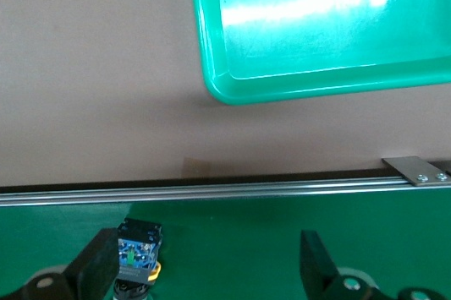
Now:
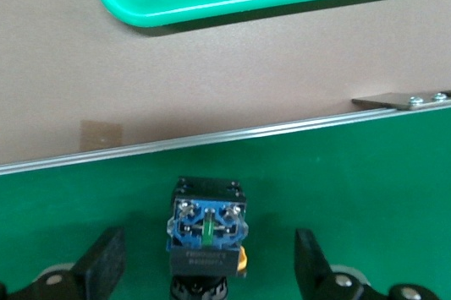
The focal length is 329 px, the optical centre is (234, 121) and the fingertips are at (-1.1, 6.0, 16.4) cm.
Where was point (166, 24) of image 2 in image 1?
[247, 102]
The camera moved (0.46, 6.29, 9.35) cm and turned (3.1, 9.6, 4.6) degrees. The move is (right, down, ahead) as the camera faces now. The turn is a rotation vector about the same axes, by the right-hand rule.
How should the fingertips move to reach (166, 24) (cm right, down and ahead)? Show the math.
In image 1: (247, 102)
Lens distortion: small
Without the rotation = (247, 102) rotated by (-3.1, -9.6, -4.6) degrees = (191, 121)
Shift in y = 121 - 24 = 97 px
Pixels from centre = 121 - 121 = 0 px
Depth = (focal length * move down - pixels from centre * move ahead) / shift = (329 * 6.29 - 0 * 9.35) / 97 = (2069.41 - 0) / 97 = 2069.41 / 97 = 21.3 cm
Right of the camera = (x - centre x) * depth / focal length = (166 - 234) * 21.3 / 329 = -4.4 cm
Down from the camera = (y - centre y) * depth / focal length = (24 - 121) * 21.3 / 329 = -6.3 cm
From the fingertips = (right, down, depth) - fingertips = (-4.4, -6.3, 21.3) - (-1.1, 6.0, 16.4) = (-3.3, -12.3, 4.9) cm
Would closing now pinch that exact spot? no
